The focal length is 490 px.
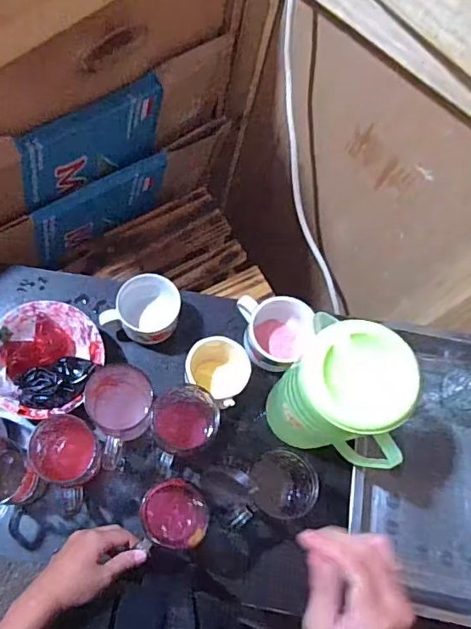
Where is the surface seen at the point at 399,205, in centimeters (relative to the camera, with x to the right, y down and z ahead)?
(23.5, -15.5, 83.9)

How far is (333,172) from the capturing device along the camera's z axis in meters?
0.90

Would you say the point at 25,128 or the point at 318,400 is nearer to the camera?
the point at 318,400

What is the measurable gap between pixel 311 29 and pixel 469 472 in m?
0.64

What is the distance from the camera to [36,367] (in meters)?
0.58

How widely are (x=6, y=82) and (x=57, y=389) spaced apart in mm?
375

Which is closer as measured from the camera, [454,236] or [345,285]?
[454,236]

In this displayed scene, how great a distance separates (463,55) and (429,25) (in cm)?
5.4

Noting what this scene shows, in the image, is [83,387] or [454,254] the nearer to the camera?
[83,387]

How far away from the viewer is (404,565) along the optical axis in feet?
2.03

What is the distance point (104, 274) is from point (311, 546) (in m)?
0.60

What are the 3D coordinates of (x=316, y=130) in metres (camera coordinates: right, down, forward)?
(0.114, -0.285, 0.869)

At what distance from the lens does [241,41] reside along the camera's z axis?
83.7cm

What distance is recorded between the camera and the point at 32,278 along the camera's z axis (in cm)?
68.6

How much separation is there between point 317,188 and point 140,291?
0.43 metres

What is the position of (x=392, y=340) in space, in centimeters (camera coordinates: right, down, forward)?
(14.1, 3.1, 50.5)

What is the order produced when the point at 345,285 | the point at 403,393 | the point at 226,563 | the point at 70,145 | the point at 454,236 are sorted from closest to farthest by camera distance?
1. the point at 403,393
2. the point at 226,563
3. the point at 70,145
4. the point at 454,236
5. the point at 345,285

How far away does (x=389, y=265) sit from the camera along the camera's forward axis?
0.92 metres

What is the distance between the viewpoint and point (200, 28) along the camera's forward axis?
30.72 inches

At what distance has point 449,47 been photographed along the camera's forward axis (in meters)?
0.63

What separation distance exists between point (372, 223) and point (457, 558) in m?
0.52

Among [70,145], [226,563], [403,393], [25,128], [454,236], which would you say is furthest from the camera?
[454,236]

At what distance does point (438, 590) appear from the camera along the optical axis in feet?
2.01
